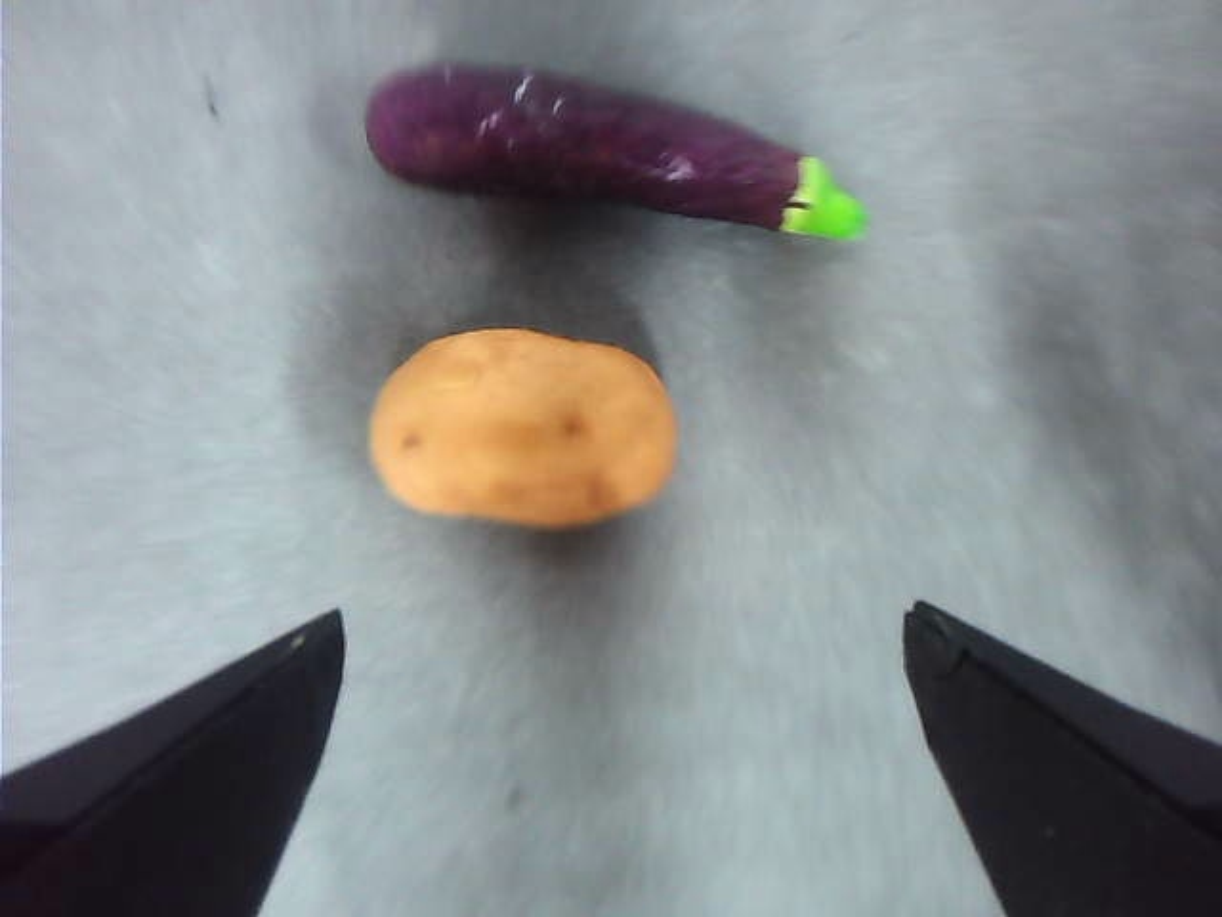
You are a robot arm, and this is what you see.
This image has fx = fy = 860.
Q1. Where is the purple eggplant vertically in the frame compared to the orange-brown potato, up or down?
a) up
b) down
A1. a)

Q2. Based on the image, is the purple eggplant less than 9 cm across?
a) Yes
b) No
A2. a)

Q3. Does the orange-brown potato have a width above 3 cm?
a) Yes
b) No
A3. a)

